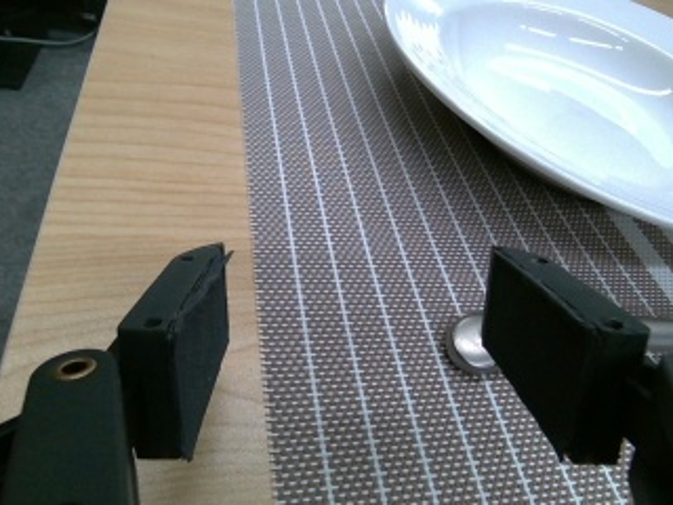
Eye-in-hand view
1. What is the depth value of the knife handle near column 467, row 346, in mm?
about 138 millimetres
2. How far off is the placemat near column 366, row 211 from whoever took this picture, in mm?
about 172 millimetres
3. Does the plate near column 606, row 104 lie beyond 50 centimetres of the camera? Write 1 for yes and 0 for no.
0
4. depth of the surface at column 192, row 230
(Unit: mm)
about 149 millimetres
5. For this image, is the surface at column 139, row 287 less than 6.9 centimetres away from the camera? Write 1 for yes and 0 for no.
0
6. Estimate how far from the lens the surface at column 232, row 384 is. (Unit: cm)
about 12 centimetres
